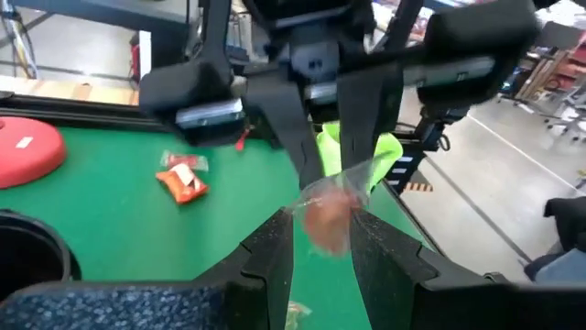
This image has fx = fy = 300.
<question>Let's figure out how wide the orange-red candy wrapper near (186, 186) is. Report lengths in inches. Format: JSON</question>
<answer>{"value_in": 1.7}</answer>
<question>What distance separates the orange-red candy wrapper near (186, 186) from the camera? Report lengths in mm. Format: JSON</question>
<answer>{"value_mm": 449}</answer>
